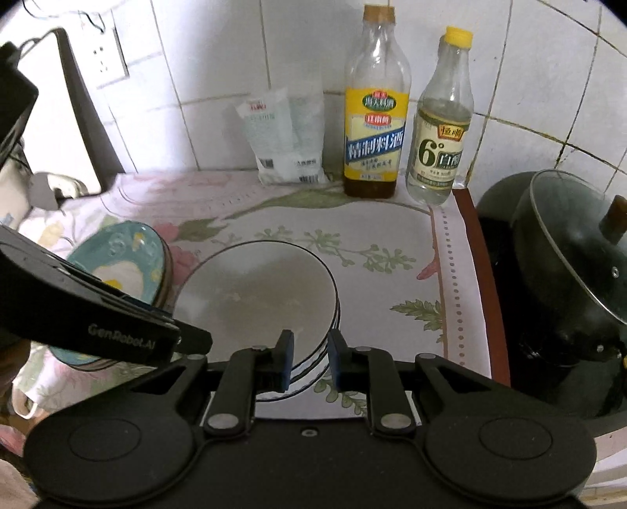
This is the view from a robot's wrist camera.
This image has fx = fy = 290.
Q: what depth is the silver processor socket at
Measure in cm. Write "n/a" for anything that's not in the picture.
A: n/a
Q: Give a pixel on a white packet, and its distance along the optical axis in cm. Write "n/a" for anything that's not in the picture.
A: x=286, y=136, 34.6 centimeters
